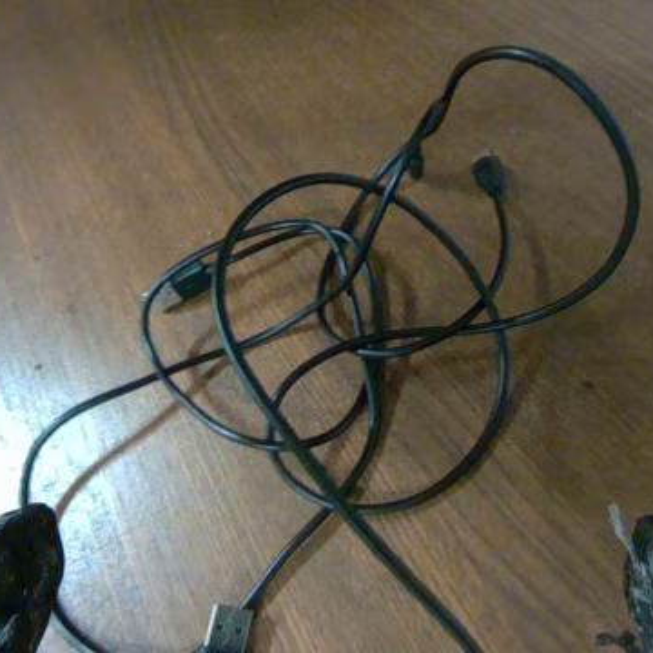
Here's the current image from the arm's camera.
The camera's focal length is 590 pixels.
What is the current distance between the fingertips and the small plug seen at (488, 165)? Give it in centimeters.
21.0
